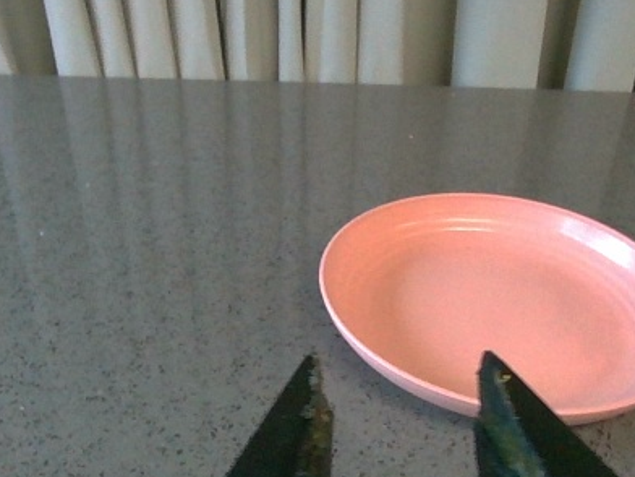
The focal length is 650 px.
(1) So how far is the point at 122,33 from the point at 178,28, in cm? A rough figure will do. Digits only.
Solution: 6
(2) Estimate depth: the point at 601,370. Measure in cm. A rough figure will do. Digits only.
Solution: 32
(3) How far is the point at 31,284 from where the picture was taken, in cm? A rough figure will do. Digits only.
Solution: 38
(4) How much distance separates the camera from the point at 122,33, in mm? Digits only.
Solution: 704
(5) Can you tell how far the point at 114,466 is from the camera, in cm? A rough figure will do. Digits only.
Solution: 27
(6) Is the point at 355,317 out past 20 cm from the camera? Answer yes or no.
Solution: Yes
